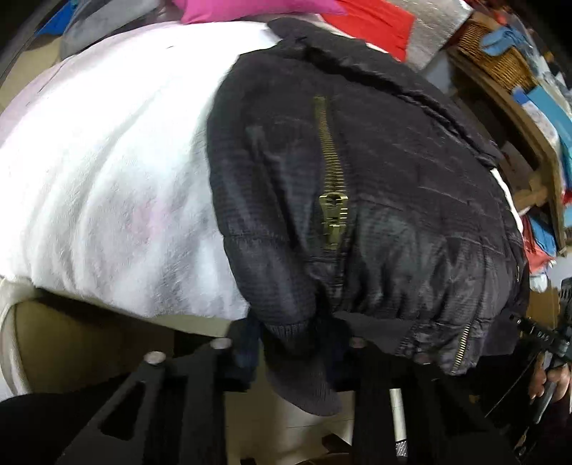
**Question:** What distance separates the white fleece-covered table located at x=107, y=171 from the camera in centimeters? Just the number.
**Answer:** 10.0

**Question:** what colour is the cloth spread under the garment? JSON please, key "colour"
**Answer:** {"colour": "white"}

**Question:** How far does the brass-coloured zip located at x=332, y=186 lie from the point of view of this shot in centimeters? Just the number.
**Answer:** 10.6

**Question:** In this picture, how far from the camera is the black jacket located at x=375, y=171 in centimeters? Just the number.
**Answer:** 12.1

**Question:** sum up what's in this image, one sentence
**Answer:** A black jacket with brass-coloured zips lies on a white cloth-covered surface, its near end hanging over the edge by the dark gripper, with a cluttered wooden unit on the right.

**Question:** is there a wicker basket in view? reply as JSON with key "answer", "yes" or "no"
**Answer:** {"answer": "yes"}

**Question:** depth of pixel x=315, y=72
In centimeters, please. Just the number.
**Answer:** 16.2

